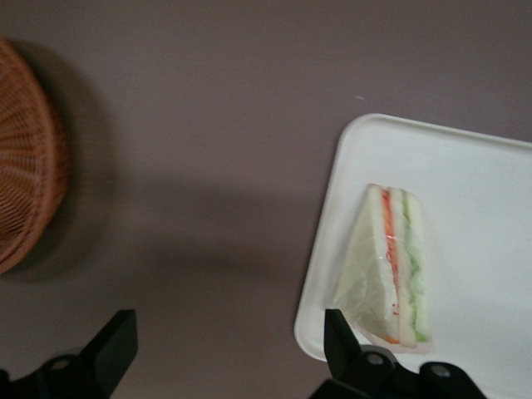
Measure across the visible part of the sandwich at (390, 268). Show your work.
Physical span ≈ 8.4 cm
Edges: (340, 272), (424, 266)
Span in pixels = √((424 − 340)² + (272 − 266)²) = 84 px
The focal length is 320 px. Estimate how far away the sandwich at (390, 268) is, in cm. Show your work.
Depth = focal length × physical span / span in pixels = 320 × 8.4 / 84 = 32.0 cm
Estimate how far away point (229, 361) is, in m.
0.378
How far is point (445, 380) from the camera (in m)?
0.092
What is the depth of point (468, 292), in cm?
32.5
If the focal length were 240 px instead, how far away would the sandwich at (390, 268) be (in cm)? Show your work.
Depth = focal length × physical span / span in pixels = 240 × 8.4 / 84 = 24.0 cm
